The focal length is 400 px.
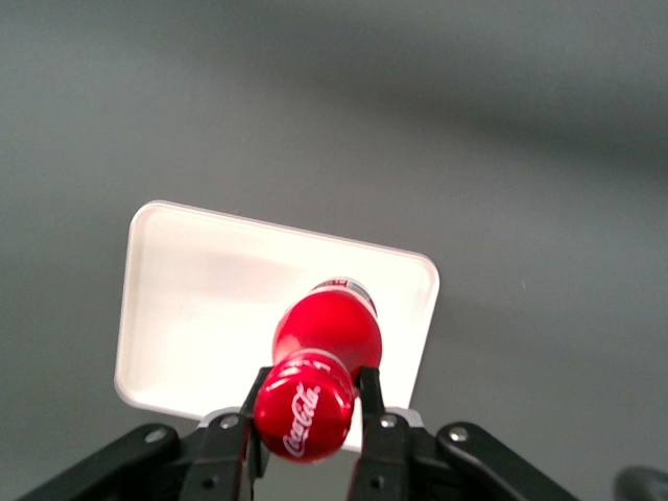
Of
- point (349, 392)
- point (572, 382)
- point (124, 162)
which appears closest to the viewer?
point (349, 392)

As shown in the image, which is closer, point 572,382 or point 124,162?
point 124,162

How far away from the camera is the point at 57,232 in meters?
0.50

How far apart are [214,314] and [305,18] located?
36.8 centimetres

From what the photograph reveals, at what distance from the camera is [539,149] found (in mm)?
470

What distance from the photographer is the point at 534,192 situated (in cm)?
47.9

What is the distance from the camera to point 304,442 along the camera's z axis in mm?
111

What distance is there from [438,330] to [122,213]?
0.42 meters

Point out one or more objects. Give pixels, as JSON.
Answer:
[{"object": "coke bottle", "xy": [326, 343]}]

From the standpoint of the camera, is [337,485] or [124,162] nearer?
[124,162]

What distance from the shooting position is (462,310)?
0.51 m

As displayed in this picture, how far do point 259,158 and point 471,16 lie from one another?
0.29m

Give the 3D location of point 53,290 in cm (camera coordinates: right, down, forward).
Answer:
(-36.5, 5.1, 51.0)

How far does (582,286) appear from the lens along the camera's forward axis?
1.642 ft

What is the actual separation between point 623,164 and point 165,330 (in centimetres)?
59.9

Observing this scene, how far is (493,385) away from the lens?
1.728ft

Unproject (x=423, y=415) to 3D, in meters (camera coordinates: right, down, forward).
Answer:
(0.113, 0.221, 0.536)

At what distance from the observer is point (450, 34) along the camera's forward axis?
44.7 cm
